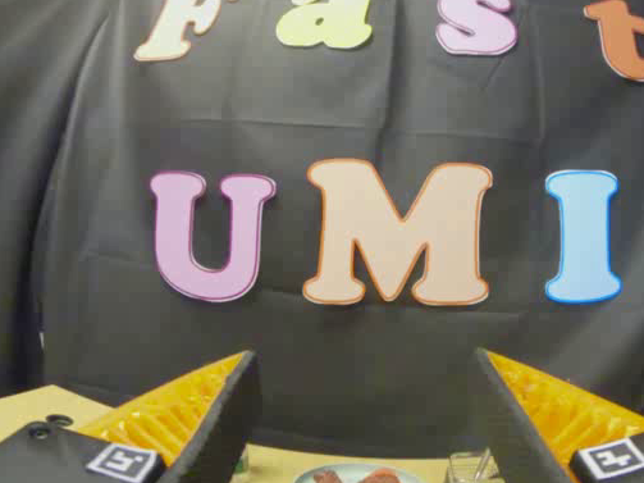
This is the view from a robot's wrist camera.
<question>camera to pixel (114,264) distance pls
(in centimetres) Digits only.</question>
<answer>84.9</answer>
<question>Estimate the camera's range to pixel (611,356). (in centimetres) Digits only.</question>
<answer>62.7</answer>
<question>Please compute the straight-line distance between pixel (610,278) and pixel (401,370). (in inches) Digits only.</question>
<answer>17.1</answer>
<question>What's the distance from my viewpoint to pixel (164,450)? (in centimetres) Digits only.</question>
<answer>8.2</answer>
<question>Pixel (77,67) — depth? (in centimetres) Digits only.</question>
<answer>89.8</answer>
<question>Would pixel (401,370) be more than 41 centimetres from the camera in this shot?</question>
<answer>yep</answer>
